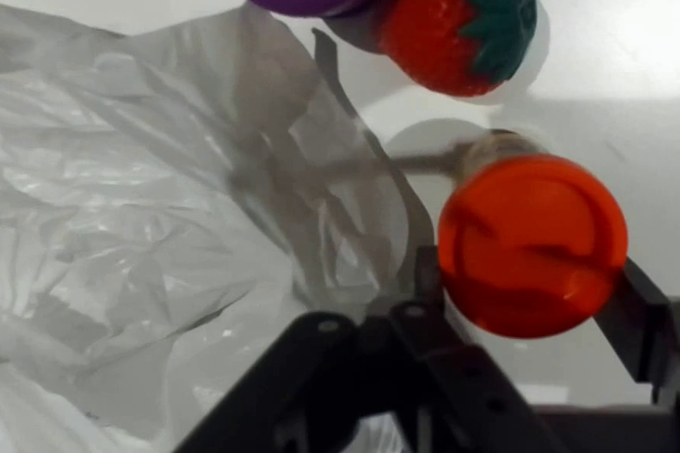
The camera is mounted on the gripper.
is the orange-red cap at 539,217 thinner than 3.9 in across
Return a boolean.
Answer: true
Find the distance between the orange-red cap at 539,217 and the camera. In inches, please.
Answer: 5.7
